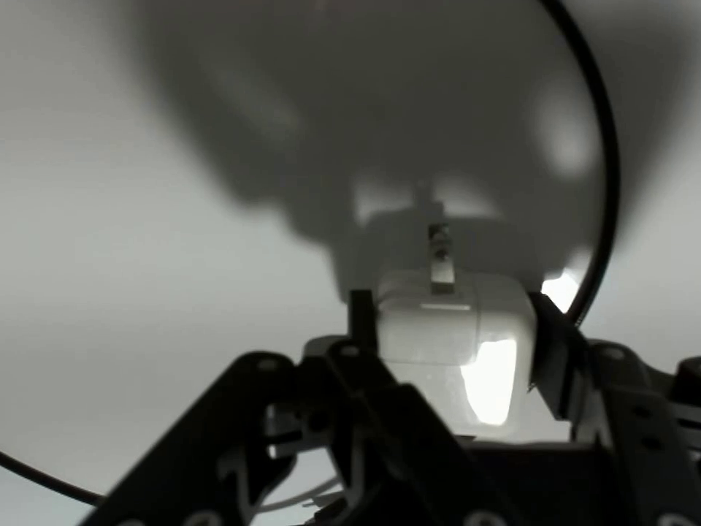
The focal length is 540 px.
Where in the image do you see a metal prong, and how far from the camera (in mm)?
(442, 260), 148 mm

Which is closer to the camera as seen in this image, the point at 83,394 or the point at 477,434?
the point at 477,434

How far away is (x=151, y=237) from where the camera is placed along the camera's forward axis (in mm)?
183

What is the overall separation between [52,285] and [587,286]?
0.19m

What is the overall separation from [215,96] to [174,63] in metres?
0.01

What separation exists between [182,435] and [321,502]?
156 millimetres

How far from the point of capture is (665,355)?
7.10 inches

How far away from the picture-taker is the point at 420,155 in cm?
15.9

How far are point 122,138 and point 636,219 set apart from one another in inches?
6.26

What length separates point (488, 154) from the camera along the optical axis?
15.6cm

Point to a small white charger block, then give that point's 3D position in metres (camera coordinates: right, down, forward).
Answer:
(433, 326), at (0.022, 0.017, 0.144)

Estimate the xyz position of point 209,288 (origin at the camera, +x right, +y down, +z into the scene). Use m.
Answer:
(-0.049, 0.009, 0.189)

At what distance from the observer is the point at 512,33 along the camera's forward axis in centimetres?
14.1

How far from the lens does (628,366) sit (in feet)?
0.39

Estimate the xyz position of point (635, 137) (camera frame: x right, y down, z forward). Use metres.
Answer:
(0.080, -0.035, 0.150)

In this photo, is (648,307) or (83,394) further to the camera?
(83,394)

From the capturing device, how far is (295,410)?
11.5cm

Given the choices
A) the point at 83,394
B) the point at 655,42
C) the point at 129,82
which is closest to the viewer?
the point at 655,42

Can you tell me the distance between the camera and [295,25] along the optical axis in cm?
14.7
